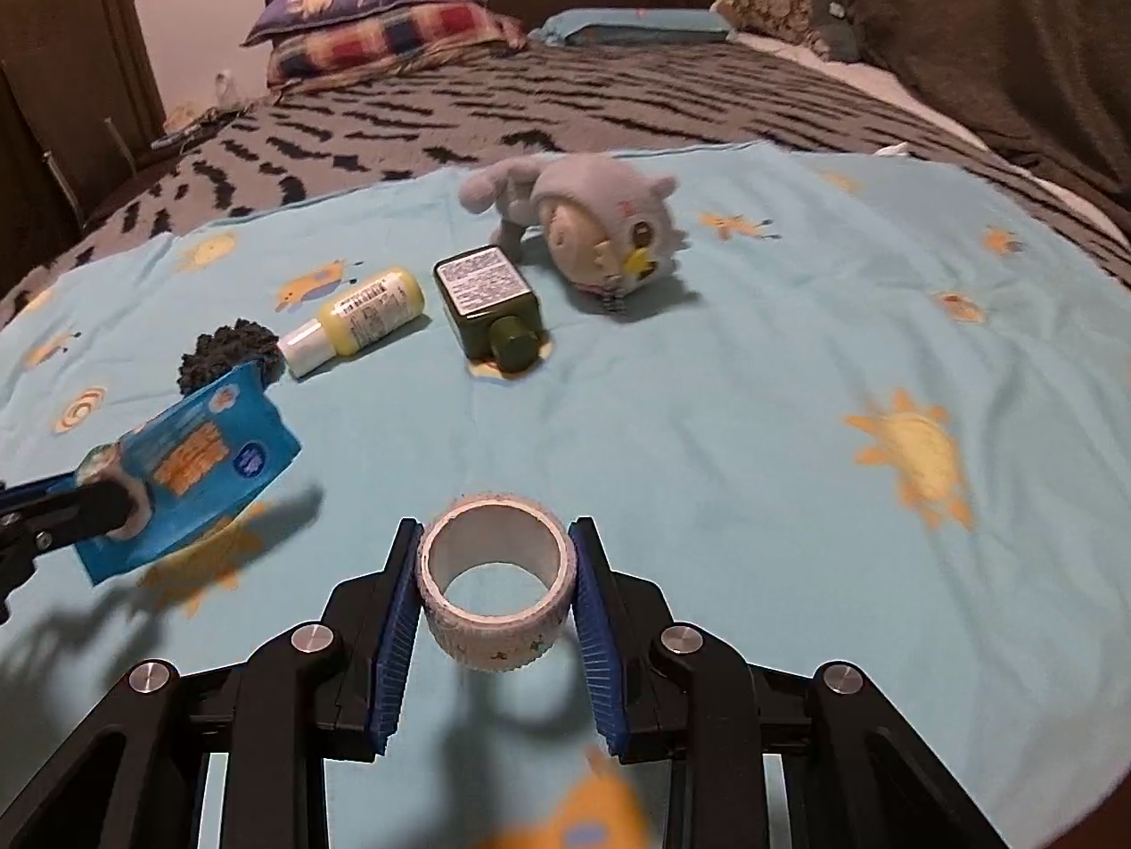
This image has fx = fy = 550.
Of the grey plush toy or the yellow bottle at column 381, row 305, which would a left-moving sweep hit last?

the yellow bottle

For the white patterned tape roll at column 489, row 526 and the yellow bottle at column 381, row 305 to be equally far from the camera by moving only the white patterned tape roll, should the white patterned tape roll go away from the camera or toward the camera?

away from the camera

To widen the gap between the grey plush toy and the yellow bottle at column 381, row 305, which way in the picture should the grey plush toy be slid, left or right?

right

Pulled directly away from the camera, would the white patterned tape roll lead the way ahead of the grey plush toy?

no

